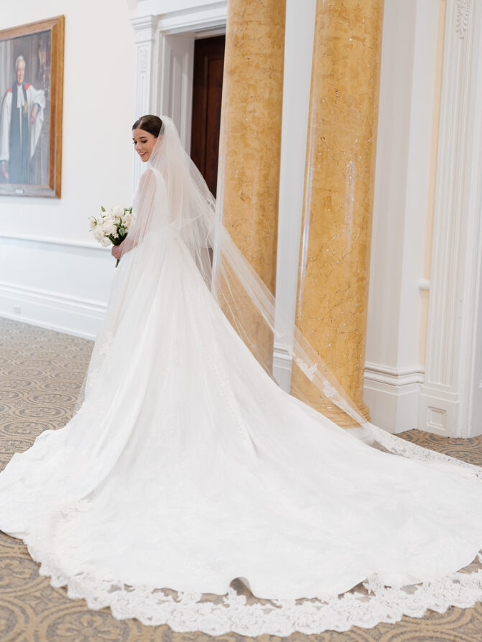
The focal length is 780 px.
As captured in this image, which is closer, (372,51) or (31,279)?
(372,51)

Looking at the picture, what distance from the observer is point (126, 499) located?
128 inches

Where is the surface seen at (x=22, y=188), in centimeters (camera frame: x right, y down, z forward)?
(-249, -151, 878)

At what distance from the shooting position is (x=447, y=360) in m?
4.96

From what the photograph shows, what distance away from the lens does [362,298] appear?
4.60 meters

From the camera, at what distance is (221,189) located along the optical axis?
194 inches

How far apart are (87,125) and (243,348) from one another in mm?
4874

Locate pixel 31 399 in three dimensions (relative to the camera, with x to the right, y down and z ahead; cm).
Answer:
(-147, 55, 542)

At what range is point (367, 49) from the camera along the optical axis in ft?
14.5

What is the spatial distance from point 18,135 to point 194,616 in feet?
24.2

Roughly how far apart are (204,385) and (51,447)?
35.1 inches

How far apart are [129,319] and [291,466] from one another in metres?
1.12

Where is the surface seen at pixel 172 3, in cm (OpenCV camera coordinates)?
(-61, -281, 682)

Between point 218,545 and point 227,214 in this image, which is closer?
point 218,545

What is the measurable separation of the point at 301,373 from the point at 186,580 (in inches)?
80.1

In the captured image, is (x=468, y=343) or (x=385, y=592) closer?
(x=385, y=592)

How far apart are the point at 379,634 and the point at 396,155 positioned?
10.4 ft

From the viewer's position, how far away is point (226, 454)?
3.45 meters

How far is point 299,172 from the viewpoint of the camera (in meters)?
5.36

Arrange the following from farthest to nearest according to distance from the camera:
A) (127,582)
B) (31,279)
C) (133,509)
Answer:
(31,279) → (133,509) → (127,582)

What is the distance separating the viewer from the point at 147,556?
9.24 feet

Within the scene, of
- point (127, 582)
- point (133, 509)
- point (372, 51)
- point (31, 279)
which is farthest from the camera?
point (31, 279)

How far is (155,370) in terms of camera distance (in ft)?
12.1
